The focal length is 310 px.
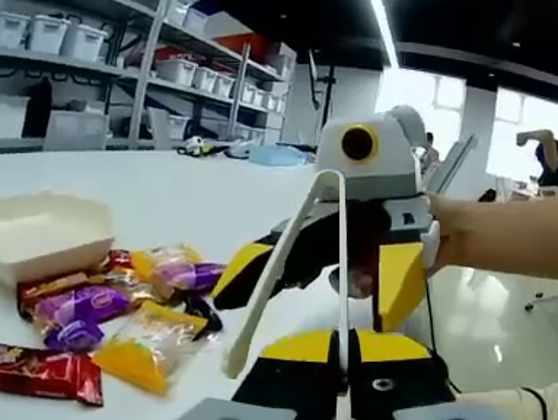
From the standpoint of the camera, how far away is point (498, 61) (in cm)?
347.8

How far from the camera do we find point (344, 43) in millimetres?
4517

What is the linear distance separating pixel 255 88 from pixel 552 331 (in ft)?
13.67

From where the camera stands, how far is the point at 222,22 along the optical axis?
353.1 centimetres

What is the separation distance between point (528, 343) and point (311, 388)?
2.05 m

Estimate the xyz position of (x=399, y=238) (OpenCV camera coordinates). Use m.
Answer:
(0.060, 0.015, 0.147)

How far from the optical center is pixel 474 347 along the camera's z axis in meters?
1.33

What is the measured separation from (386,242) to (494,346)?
1.81m

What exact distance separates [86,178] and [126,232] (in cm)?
36.0

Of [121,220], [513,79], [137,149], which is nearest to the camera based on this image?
[121,220]

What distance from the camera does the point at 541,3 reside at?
175.4 cm

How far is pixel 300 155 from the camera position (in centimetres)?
172.7

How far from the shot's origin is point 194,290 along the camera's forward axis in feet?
0.84

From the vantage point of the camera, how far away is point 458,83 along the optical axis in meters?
4.34

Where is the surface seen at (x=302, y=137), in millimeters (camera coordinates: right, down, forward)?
(349, -1125, 4726)

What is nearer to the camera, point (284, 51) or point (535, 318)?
point (535, 318)

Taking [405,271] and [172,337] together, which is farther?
[172,337]
